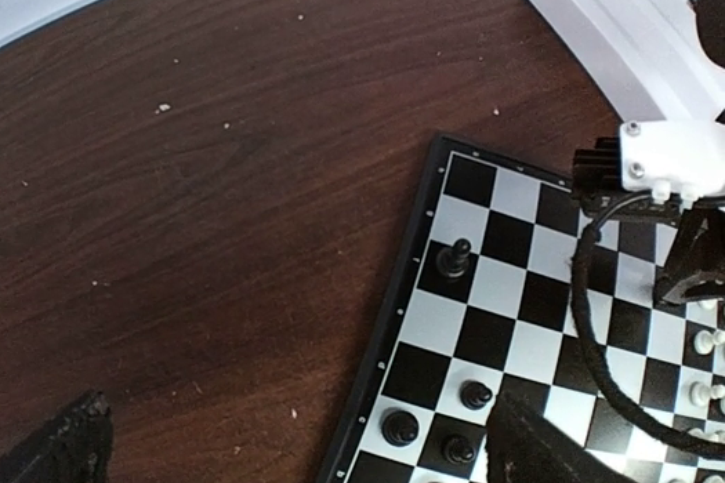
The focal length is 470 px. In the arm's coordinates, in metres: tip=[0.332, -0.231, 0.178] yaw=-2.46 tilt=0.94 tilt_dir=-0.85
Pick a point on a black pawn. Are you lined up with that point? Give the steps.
Black pawn: at (401, 425)
Going straight down, the gripper lands at: (317, 424)
Error right in the image ≈ 0.044 m
Error up in the image ≈ -0.002 m
Image right, in the arm's axes = (cos(yaw), sin(yaw)) = (cos(-2.46), sin(-2.46)) = (-0.777, -0.630)
Image up, in the arm's axes = (-sin(yaw), cos(yaw)) = (0.630, -0.777)
Move = error right * image right + error up * image up = 0.044 * (-0.777, -0.630) + (-0.002) * (0.630, -0.777) = (-0.035, -0.026) m
Target = tip + move = (0.332, -0.231) + (-0.035, -0.026) = (0.297, -0.257) m
Length of the move = sqrt((-0.035)^2 + (-0.026)^2) = 0.044 m
Lined up (within 0.02 m)? 0.044 >= 0.02, so no
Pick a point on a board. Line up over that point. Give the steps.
Board: at (496, 327)
Going straight down, the gripper lands at: (317, 424)
Error right in the image ≈ 0.103 m
Error up in the image ≈ 0.048 m
Image right, in the arm's axes = (cos(yaw), sin(yaw)) = (cos(-2.46), sin(-2.46)) = (-0.777, -0.630)
Image up, in the arm's axes = (-sin(yaw), cos(yaw)) = (0.630, -0.777)
Move = error right * image right + error up * image up = 0.103 * (-0.777, -0.630) + 0.048 * (0.630, -0.777) = (-0.050, -0.102) m
Target = tip + move = (0.332, -0.231) + (-0.050, -0.102) = (0.282, -0.333) m
Length of the move = sqrt((-0.050)^2 + (-0.102)^2) = 0.114 m
Lined up already (within 0.02 m)? 0.114 >= 0.02, so no
